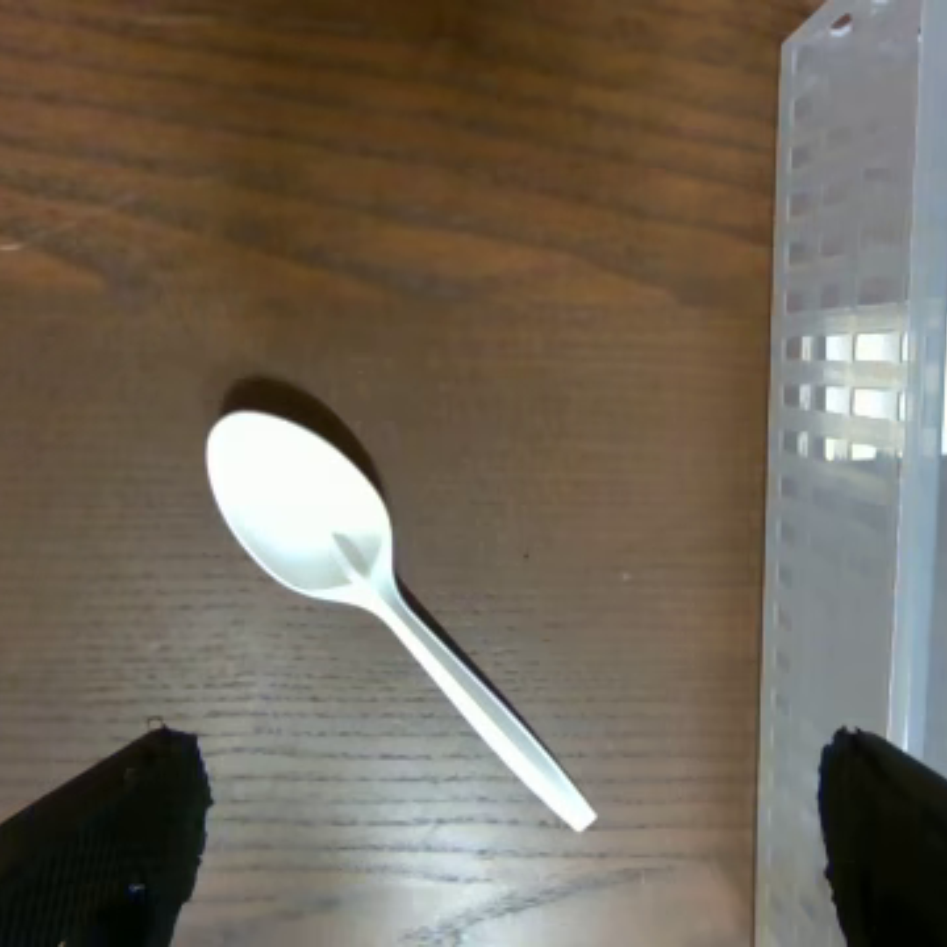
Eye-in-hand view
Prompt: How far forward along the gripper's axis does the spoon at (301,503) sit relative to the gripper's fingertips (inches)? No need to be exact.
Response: 5in

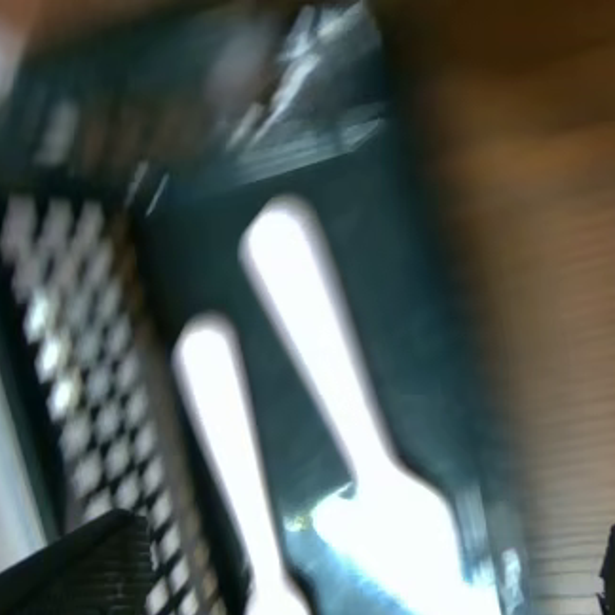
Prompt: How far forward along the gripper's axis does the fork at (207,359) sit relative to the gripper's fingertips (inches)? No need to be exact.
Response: 6in

